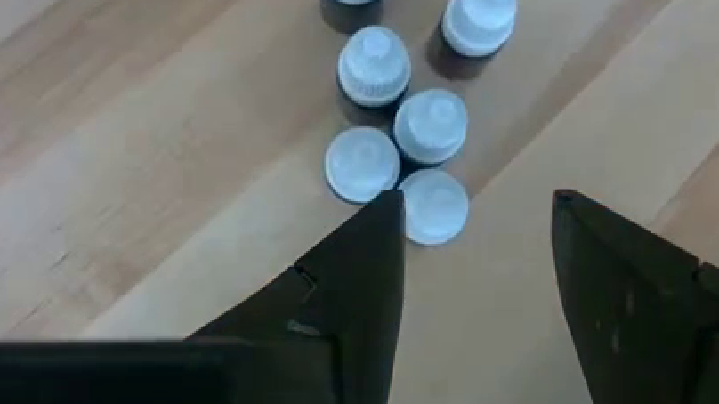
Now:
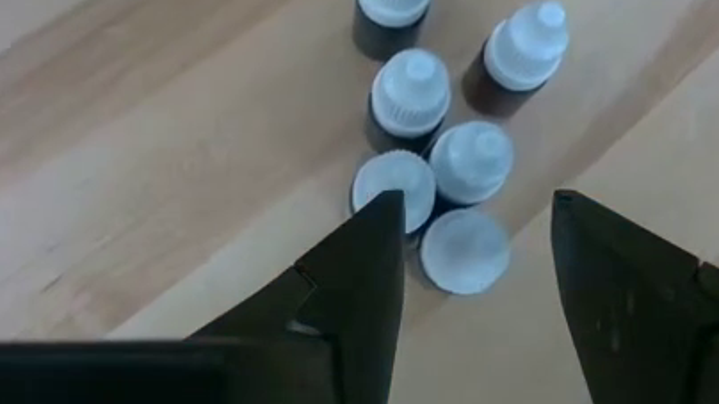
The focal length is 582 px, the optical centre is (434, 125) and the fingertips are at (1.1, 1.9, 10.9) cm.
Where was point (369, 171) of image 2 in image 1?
[339, 141]
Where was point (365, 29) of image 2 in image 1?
[331, 6]
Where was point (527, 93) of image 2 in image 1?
[485, 57]
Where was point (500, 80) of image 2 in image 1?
[458, 48]
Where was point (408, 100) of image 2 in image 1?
[370, 75]
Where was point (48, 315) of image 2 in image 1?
[61, 288]
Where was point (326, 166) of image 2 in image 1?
[306, 133]
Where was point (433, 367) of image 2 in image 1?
[408, 313]
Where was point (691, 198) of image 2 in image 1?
[644, 146]
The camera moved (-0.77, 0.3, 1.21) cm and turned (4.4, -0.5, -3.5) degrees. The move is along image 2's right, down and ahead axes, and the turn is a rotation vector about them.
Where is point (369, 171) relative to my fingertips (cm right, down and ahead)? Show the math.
Same point in image 1: (339, 141)
Lens distortion: small
Corrected for the turn = (339, 141) rotated by (-4.4, 0.5, 3.5) degrees = (342, 180)
Parallax in x = 342 - 369 = -27 px
Pixels from centre = 342 - 434 = -92 px
Depth = (focal length · move right - pixels from centre · move ahead) / parallax = (582 · (-0.77) - (-92) · 1.21) / (-27) = (-448.14 - (-111.32)) / (-27) = -336.82 / (-27) = 12.5 cm
Right of the camera = (x - centre x) · depth / focal length = (369 - 434) · 12.5 / 582 = -1.4 cm
Down from the camera = (y - centre y) · depth / focal length = (171 - 125) · 12.5 / 582 = 1.0 cm
Offset = (right, down, depth) - fingertips = (-1.4, 1.0, 12.5) - (1.1, 1.9, 10.9) = (-2.5, -0.9, 1.6) cm
Would the fingertips close on that exact spot? no
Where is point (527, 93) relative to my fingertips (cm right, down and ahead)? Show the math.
Same point in image 1: (485, 57)
Lens distortion: small
Corrected for the turn = (485, 57) rotated by (-4.4, 0.5, 3.5) degrees = (492, 105)
Parallax in x = 492 - 527 = -35 px
Pixels from centre = 492 - 434 = 58 px
Depth = (focal length · move right - pixels from centre · move ahead) / parallax = (582 · (-0.77) - 58 · 1.21) / (-35) = (-448.14 - 70.18) / (-35) = -518.32 / (-35) = 14.8 cm
Right of the camera = (x - centre x) · depth / focal length = (527 - 434) · 14.8 / 582 = 2.4 cm
Down from the camera = (y - centre y) · depth / focal length = (93 - 125) · 14.8 / 582 = -0.8 cm
Offset = (right, down, depth) - fingertips = (2.4, -0.8, 14.8) - (1.1, 1.9, 10.9) = (1.3, -2.7, 3.9) cm
Would the fingertips close on that exact spot? no
